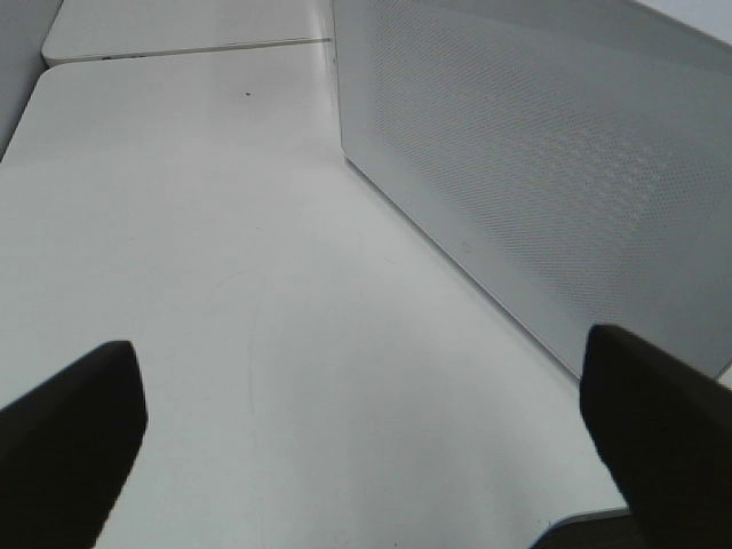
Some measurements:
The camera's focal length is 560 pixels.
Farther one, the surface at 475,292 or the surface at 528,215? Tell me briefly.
the surface at 475,292
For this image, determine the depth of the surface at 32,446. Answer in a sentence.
Its depth is about 3 inches.
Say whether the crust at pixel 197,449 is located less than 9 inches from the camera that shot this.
I can't find the crust in this picture.
